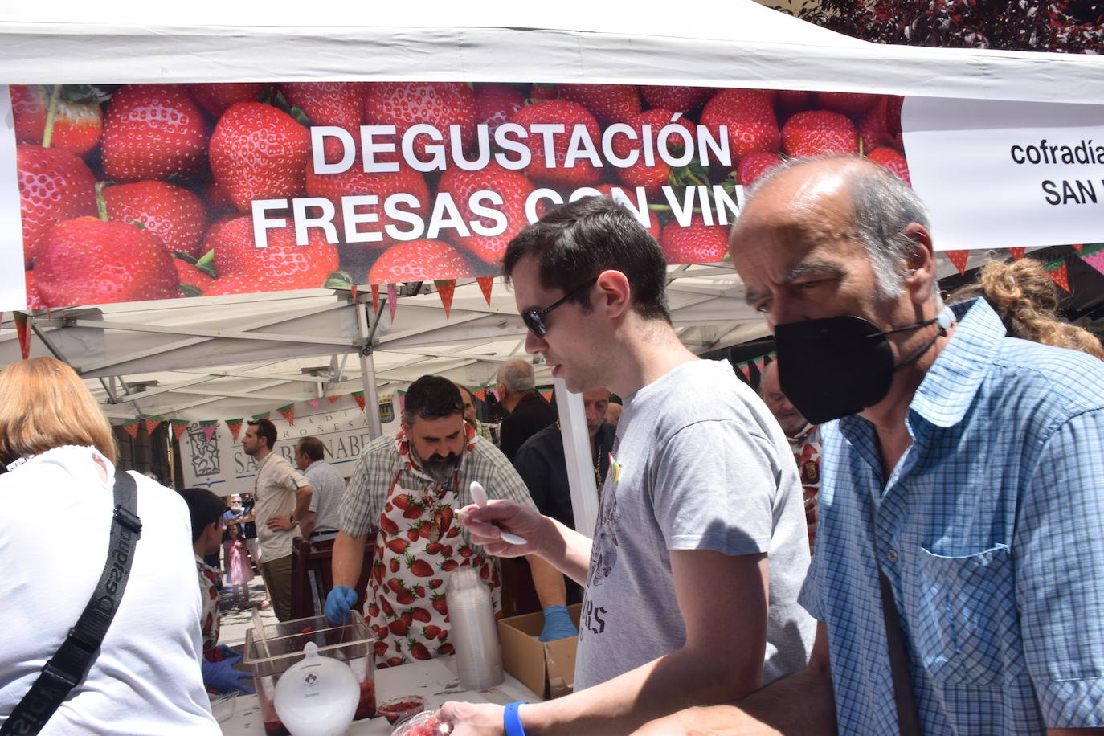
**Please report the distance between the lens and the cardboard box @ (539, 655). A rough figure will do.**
2.4 m.

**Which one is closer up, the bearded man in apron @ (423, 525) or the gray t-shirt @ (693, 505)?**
The gray t-shirt.

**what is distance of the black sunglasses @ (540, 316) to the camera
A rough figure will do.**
1.7 m.

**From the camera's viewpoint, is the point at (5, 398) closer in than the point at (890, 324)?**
No.

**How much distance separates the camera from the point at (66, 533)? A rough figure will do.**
1.9 m.

